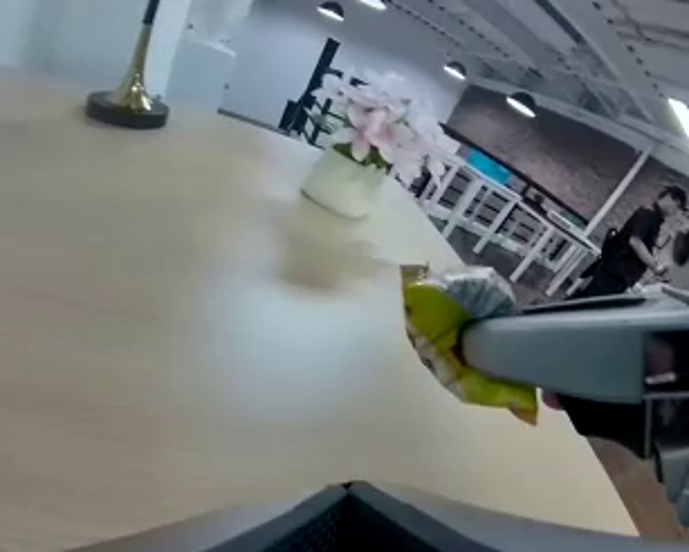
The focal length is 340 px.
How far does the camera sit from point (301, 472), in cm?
16.0
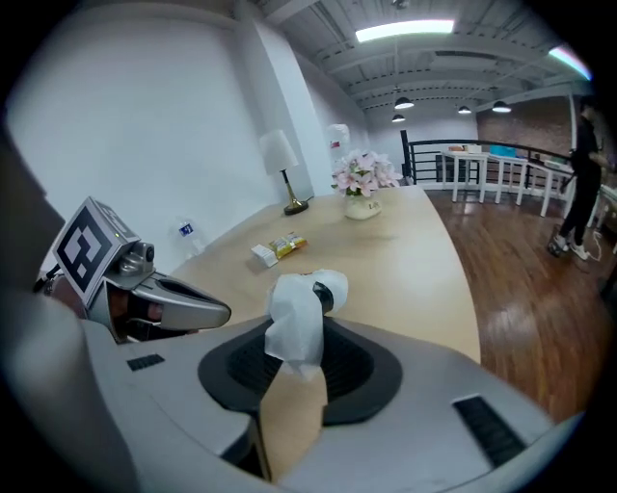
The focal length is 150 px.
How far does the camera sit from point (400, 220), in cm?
36.2
